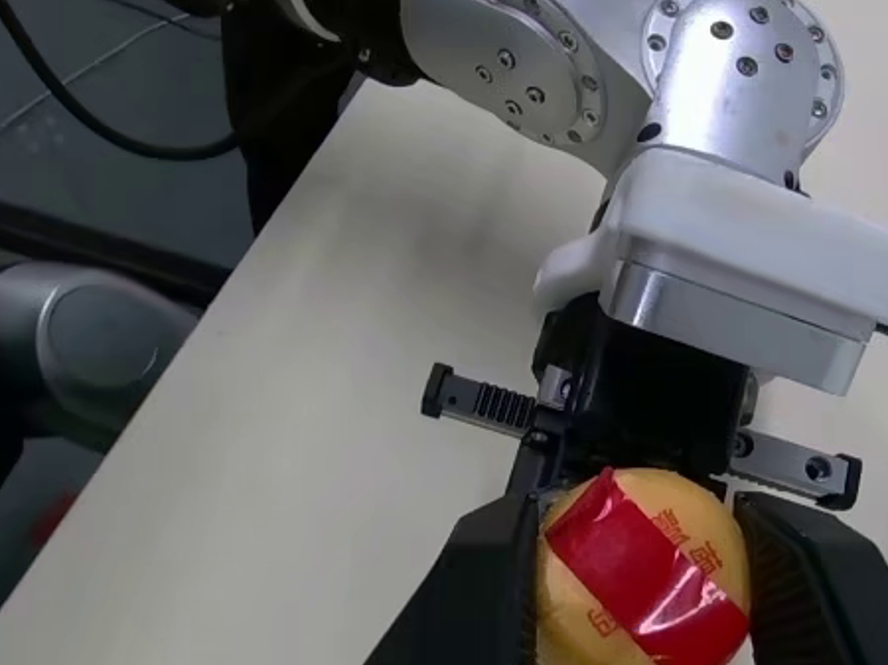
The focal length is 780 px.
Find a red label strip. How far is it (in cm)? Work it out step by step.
Pixel: (679, 618)
Edges: (574, 504), (724, 664)
Size in pixels = √((724 − 574)² + (664 − 504)²) = 219 px
True size ≈ 2.4 cm
Distance from the camera = focal length × true size ÷ size in pixels = 780 × 2.4 ÷ 219 = 8.5 cm
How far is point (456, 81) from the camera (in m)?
0.23
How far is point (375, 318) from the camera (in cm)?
30.2
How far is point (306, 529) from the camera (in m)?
0.26
